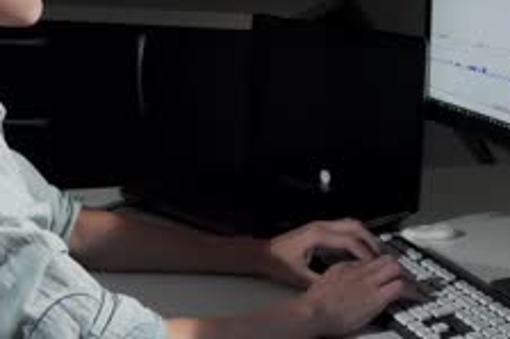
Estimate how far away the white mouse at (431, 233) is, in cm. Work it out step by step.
Opposite edges: (401, 234), (461, 230)
Physical size ~ 7.4 cm
Size in the image = sqrt((461 - 401)**2 + (234 - 230)**2) = 60 px
Focal length ~ 1160 px
Depth = focal length * physical size / size in the image = 1160 * 7.4 / 60 = 143.1 cm
